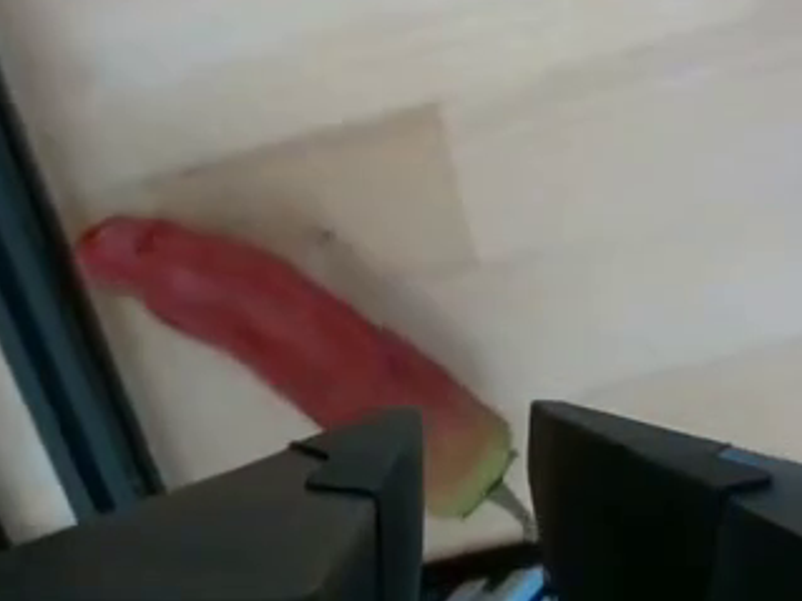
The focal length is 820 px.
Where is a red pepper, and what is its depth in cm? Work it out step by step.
Location: (295, 335)
Edges: (291, 404), (356, 309)
Size in the image = sqrt((356 - 291)^2 + (404 - 309)^2) = 115 px
True size: about 3.2 cm
Distance = focal length * true size / size in the image = 820 * 3.2 / 115 = 22.8 cm
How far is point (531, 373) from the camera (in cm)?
24.9
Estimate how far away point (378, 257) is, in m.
0.233
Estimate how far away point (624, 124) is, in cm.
22.2
